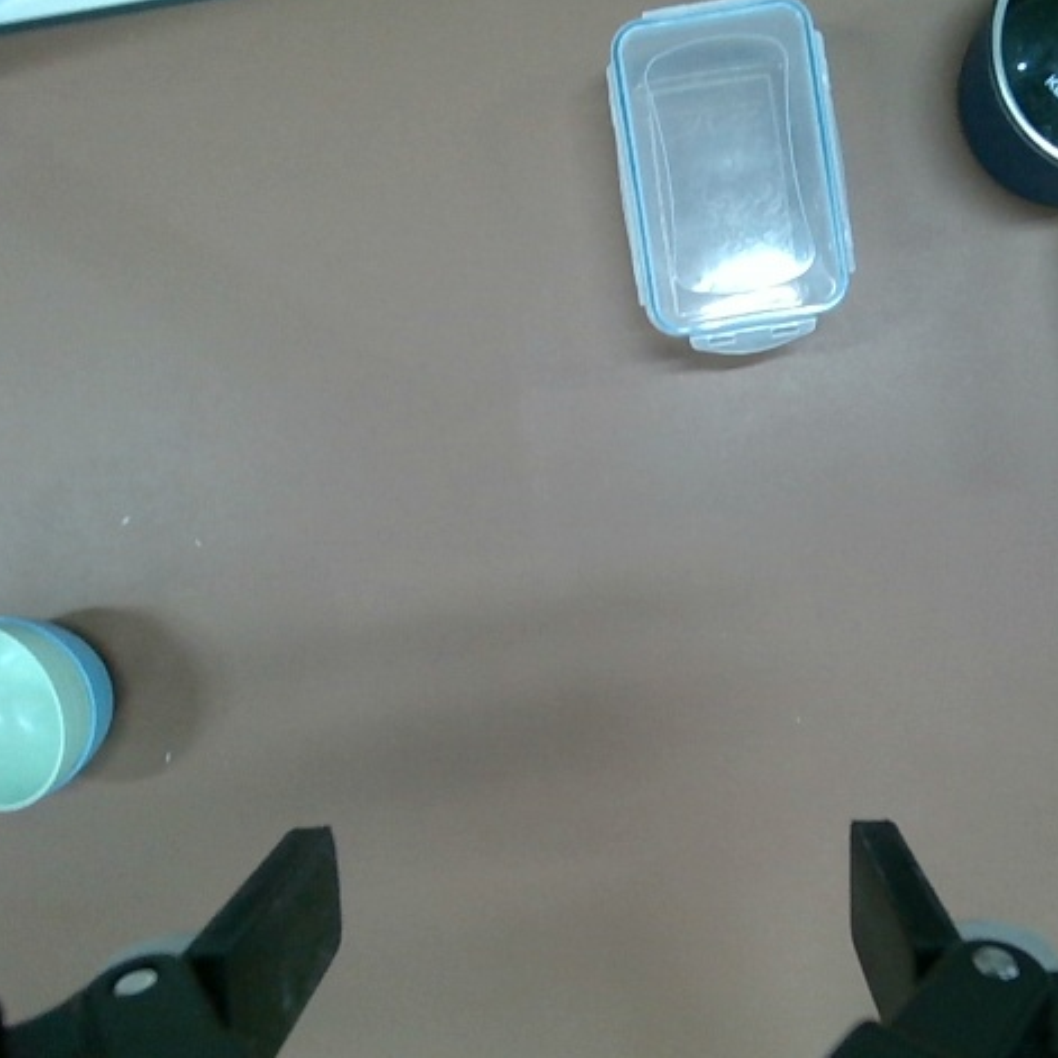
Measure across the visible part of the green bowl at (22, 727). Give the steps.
Real span: about 13.4 cm
Edge pixels: (22, 618), (22, 807)
Apparent span = 807 - 618 = 189 px
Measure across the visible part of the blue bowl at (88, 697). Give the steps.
Real span: about 13.4 cm
Edge pixels: (21, 618), (21, 807)
Apparent span = 807 - 618 = 189 px
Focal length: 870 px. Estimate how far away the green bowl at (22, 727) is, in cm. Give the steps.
Distance from the camera = focal length * real span / apparent span = 870 * 13.4 / 189 = 61.7 cm
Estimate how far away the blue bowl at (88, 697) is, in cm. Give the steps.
Distance from the camera = focal length * real span / apparent span = 870 * 13.4 / 189 = 61.7 cm
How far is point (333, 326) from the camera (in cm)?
63.8
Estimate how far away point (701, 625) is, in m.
0.640
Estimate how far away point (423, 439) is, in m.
0.641
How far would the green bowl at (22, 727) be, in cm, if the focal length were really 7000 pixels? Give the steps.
Distance from the camera = focal length * real span / apparent span = 7000 * 13.4 / 189 = 496.3 cm
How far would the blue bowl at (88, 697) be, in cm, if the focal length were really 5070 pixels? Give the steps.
Distance from the camera = focal length * real span / apparent span = 5070 * 13.4 / 189 = 359.5 cm
